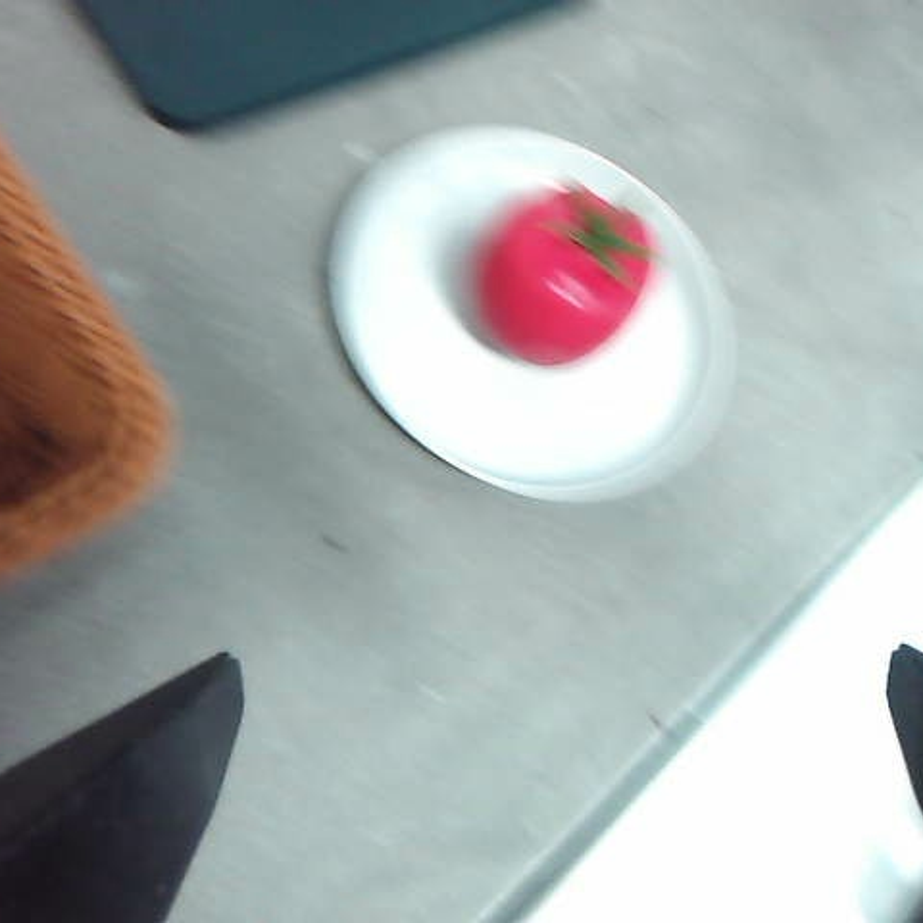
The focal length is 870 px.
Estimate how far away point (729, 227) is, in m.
0.490
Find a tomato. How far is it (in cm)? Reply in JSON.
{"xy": [558, 287], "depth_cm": 36.7}
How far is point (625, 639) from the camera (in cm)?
38.7
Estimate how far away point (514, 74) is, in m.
0.468
